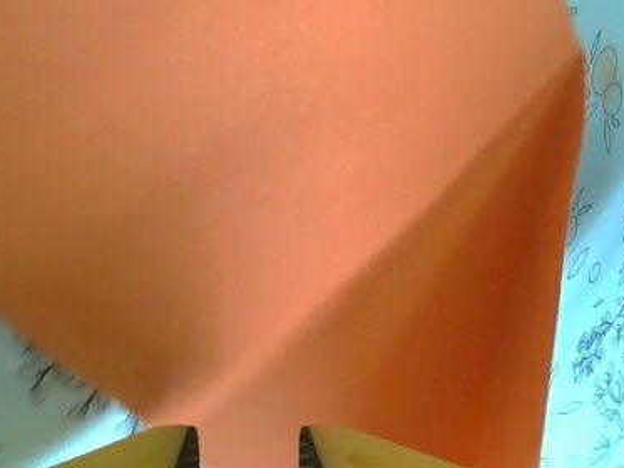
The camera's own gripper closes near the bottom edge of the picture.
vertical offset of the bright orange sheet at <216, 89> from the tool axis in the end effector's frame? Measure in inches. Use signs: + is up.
1.8
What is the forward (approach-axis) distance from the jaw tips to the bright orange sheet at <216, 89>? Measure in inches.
1.2
